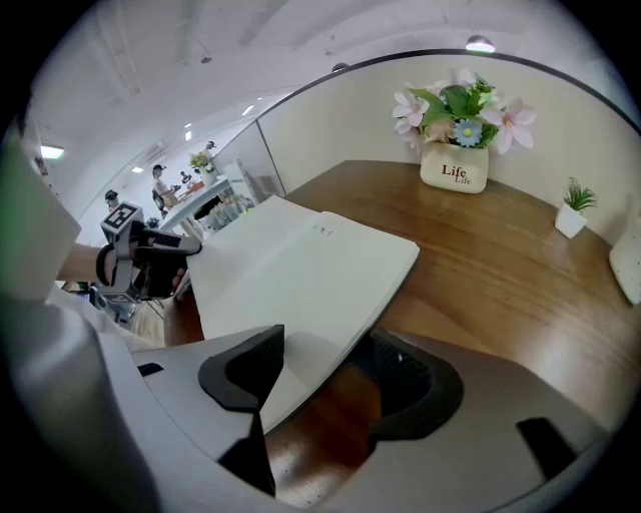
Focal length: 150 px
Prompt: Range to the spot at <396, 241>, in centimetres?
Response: roughly 15 cm

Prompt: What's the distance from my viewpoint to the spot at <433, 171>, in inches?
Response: roughly 8 in

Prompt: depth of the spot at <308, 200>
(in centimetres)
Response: roughly 29 cm

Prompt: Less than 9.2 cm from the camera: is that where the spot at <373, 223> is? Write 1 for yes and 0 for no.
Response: 0

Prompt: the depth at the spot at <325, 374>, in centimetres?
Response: roughly 9 cm

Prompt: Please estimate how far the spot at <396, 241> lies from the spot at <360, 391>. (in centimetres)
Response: roughly 13 cm

